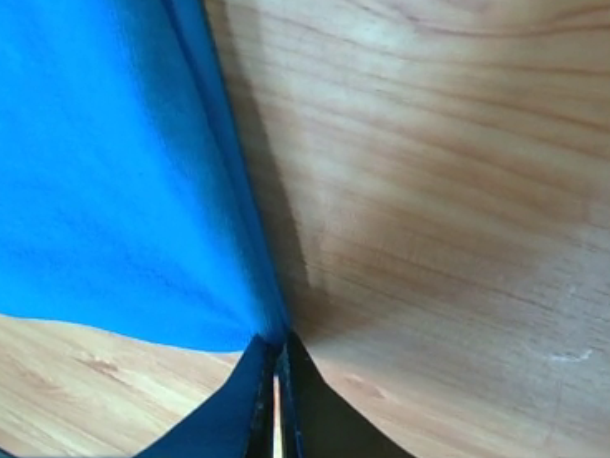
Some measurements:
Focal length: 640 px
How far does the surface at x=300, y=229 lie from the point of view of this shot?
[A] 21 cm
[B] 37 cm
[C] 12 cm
C
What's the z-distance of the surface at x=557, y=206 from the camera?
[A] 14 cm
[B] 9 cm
B
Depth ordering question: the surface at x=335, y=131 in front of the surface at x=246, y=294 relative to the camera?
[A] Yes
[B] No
A
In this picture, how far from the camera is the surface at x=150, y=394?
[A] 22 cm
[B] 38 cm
A
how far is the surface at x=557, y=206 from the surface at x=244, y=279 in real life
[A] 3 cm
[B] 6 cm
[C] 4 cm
B
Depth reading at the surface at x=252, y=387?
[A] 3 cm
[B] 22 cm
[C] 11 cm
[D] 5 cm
C
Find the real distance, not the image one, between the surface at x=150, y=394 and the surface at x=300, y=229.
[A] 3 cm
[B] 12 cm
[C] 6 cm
B
